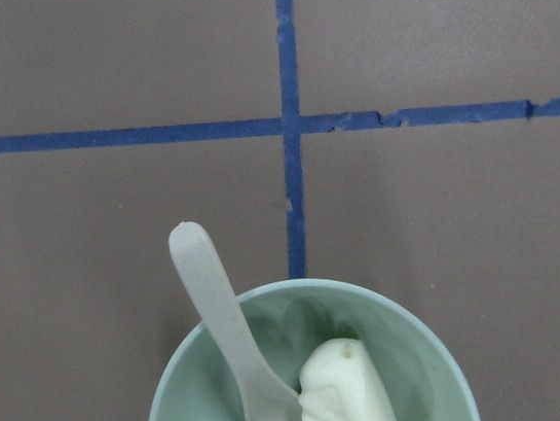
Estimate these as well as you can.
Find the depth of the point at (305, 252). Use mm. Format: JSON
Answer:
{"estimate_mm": 256}
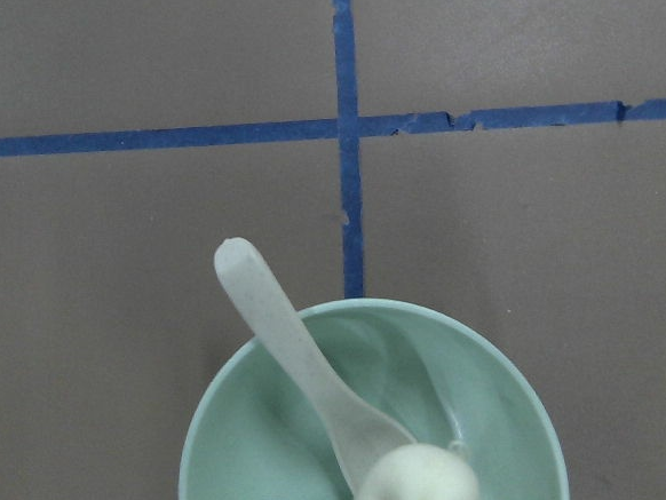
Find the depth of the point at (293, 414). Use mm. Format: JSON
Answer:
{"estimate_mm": 233}
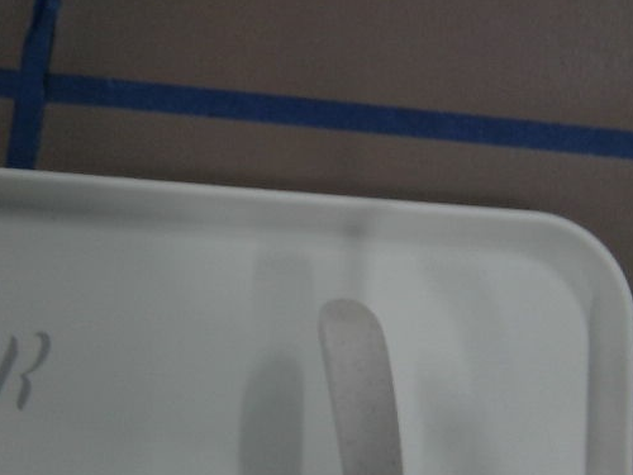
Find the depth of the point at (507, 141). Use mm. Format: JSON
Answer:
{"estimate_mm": 202}
